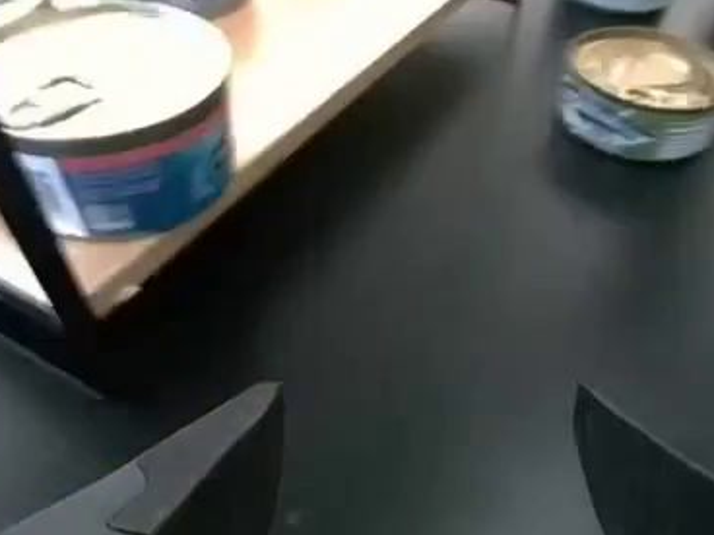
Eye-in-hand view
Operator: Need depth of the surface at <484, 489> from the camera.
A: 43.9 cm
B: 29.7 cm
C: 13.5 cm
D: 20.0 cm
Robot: D
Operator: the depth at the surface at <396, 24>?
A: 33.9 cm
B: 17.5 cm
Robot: A
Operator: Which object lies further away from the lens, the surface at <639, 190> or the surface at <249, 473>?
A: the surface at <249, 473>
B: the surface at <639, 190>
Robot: B
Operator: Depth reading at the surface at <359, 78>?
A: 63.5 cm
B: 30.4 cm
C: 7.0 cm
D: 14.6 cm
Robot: B
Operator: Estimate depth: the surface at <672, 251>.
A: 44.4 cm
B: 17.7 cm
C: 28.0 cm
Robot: C
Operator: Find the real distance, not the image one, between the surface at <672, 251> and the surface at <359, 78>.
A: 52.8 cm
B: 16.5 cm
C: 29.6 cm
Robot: B
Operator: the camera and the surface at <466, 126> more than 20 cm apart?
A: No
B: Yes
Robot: B
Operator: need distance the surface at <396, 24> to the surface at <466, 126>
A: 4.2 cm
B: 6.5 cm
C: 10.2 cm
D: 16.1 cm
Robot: B
